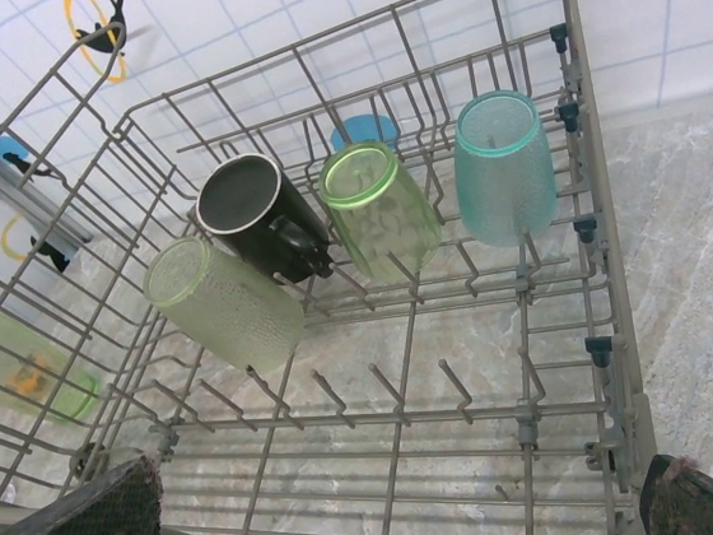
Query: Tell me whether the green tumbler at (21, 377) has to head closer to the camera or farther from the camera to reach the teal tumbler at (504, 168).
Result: closer
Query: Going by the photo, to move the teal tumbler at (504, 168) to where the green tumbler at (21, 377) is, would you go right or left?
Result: left
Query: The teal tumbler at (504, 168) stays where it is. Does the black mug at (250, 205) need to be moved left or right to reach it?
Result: right
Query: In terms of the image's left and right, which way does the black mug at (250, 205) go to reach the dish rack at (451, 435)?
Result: right
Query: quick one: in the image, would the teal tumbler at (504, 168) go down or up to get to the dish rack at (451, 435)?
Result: down
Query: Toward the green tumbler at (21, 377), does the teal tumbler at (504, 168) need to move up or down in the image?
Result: down
